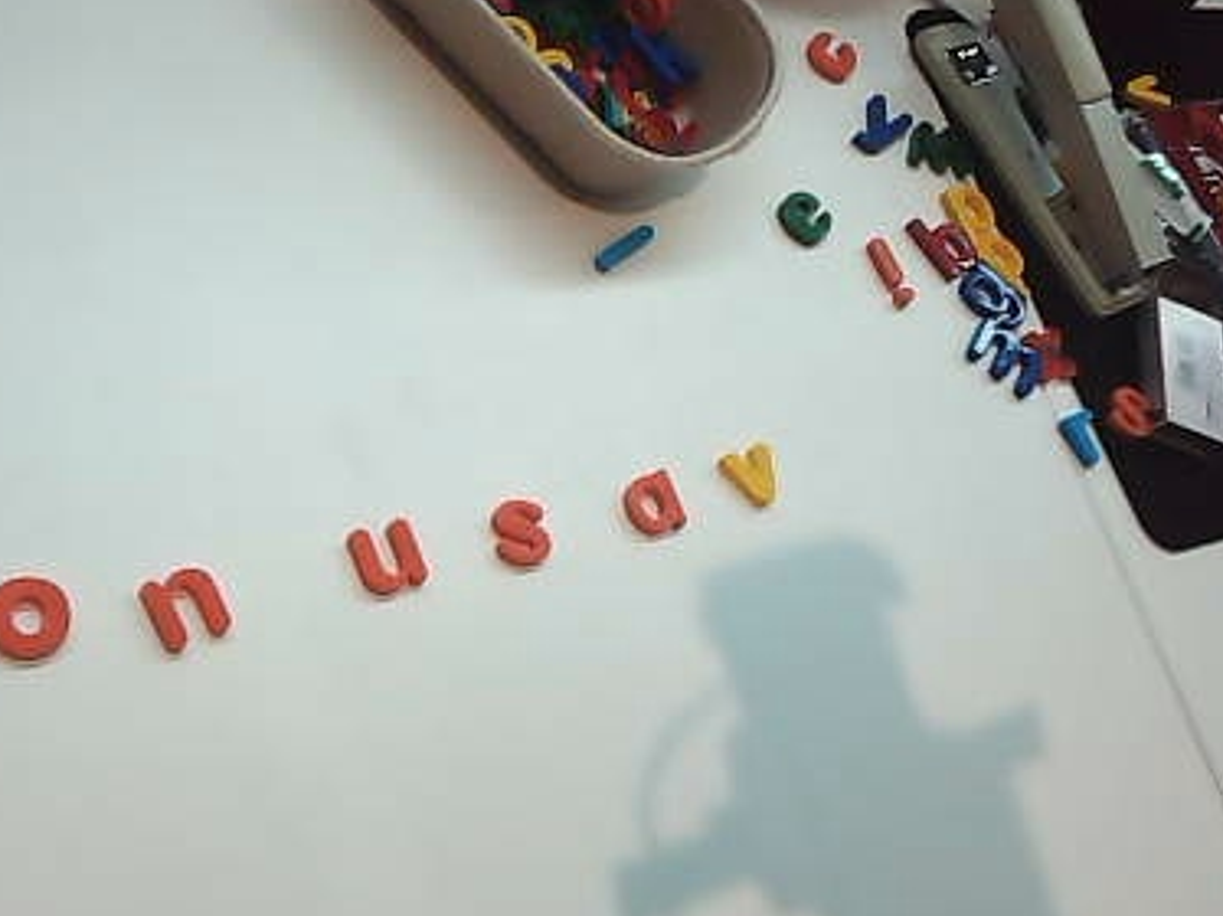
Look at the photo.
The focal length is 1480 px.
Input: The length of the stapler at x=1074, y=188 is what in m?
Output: 0.146m
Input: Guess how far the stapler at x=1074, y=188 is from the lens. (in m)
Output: 0.670m
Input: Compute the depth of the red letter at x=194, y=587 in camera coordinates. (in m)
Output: 0.466m
